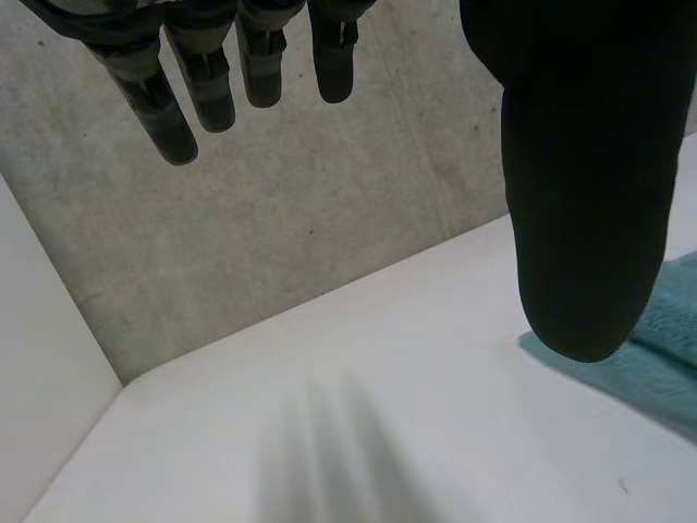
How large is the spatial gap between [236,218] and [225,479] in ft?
1.334

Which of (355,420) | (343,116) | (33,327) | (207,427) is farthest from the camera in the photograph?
(343,116)

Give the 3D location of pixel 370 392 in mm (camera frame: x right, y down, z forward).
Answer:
(18, 107, 357)

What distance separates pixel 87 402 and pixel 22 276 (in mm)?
177

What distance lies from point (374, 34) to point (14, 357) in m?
0.621

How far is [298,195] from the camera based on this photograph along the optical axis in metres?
0.653

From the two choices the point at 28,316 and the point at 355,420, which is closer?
the point at 355,420

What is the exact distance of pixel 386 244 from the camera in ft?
2.264

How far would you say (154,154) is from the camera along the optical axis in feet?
1.989

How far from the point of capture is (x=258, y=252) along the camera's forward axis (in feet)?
2.154

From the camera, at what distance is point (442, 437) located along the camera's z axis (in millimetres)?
272

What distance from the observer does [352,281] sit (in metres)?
0.687

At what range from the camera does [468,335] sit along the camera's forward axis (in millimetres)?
383

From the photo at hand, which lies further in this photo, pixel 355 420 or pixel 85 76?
pixel 85 76

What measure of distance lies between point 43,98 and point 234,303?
38.1 centimetres

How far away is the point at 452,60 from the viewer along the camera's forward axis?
2.162ft

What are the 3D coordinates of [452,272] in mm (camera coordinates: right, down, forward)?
(132, 10, 547)

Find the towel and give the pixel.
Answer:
(664, 353)
